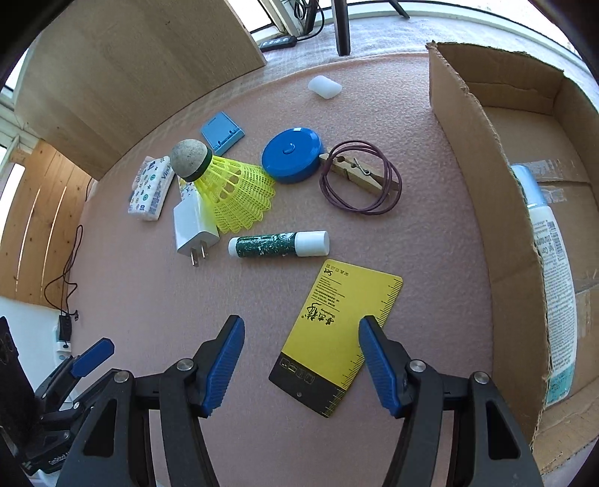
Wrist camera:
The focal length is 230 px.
Prompt: Which of the cardboard box seen at 486,195 or the flat yellow card seen at 337,321 is the shorter distance from the camera?
Response: The cardboard box.

Prompt: How far into the scene is point 286,402, counting from the camera?
Response: About 135 mm.

Prompt: Based on this photo, what's the distance between the cardboard box seen at 486,195 and the flat yellow card seen at 337,321?
Response: About 115 mm.

